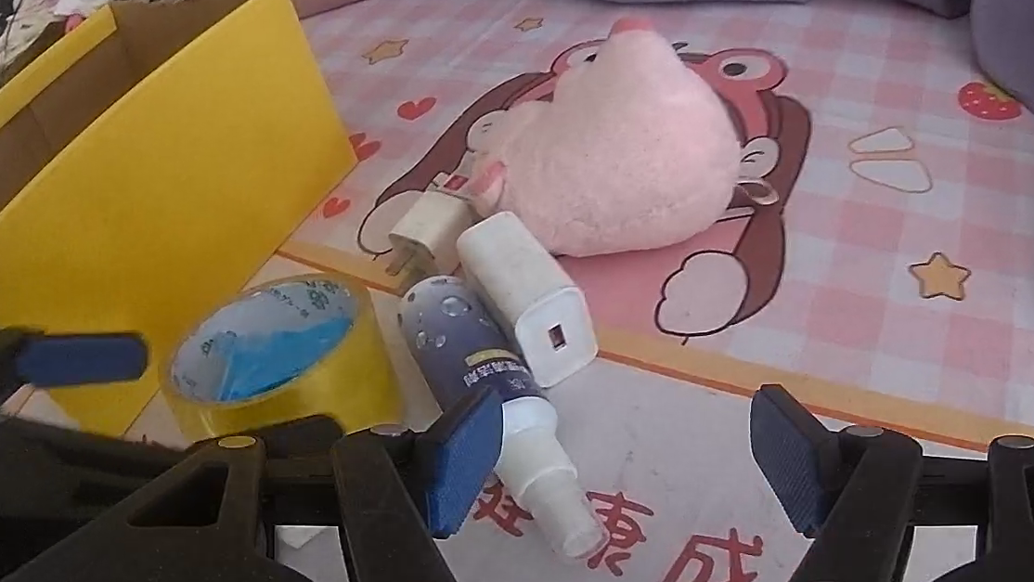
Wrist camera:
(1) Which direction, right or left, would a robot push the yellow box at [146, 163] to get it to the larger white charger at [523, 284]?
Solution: Right.
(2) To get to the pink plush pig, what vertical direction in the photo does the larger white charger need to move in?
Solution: Up.
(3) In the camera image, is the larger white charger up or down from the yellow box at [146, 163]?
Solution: Down.
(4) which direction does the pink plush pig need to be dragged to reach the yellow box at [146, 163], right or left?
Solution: Left.
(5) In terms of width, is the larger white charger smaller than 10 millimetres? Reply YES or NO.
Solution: NO.
